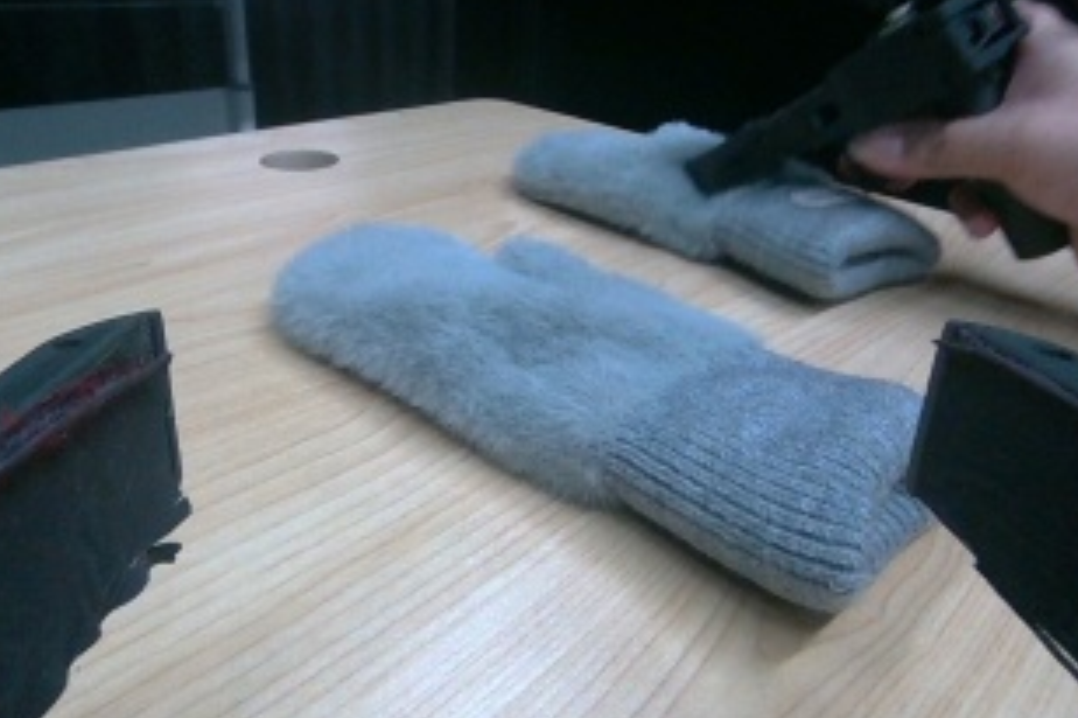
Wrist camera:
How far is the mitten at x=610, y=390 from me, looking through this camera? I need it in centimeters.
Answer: The mitten at x=610, y=390 sits about 21.3 centimeters away.
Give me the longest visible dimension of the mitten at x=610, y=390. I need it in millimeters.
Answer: I'd put the mitten at x=610, y=390 at 212 millimeters.
